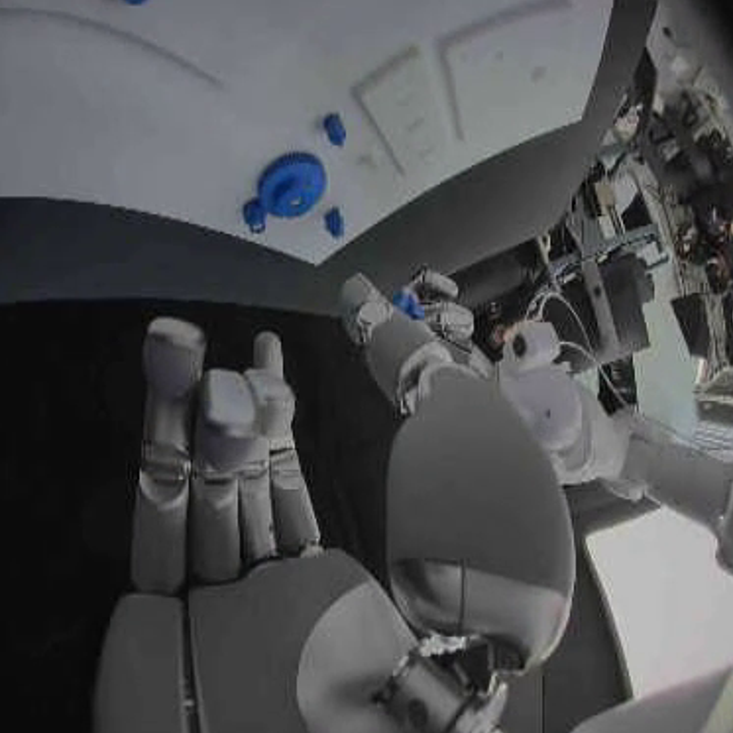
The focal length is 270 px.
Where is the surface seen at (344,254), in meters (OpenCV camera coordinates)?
(-0.032, -0.144, 0.413)

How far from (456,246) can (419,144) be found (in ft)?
1.186

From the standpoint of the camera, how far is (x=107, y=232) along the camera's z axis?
0.462ft

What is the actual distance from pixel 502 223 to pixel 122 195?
591 millimetres

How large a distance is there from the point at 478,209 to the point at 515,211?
113mm

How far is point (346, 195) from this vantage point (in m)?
0.264

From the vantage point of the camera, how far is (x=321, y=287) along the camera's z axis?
0.501 m

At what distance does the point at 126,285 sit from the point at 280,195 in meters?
0.194

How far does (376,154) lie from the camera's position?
22.3 centimetres

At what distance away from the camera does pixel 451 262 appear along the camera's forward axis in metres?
0.643

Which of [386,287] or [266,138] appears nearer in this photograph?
[266,138]

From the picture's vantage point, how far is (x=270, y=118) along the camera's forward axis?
0.147 m

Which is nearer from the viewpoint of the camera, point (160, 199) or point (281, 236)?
point (160, 199)

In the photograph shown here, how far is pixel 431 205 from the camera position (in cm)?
35.8

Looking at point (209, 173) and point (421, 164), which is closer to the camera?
point (209, 173)

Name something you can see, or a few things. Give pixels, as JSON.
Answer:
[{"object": "wrists", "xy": [449, 710]}]

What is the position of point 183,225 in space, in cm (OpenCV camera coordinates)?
(-16.3, -11.0, 19.4)

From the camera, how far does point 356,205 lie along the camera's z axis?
0.947ft
